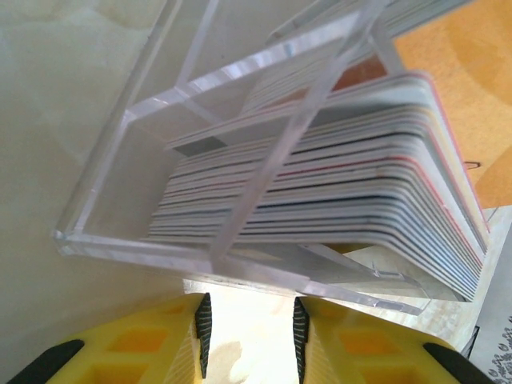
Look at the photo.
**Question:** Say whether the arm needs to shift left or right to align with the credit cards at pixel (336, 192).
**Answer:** right

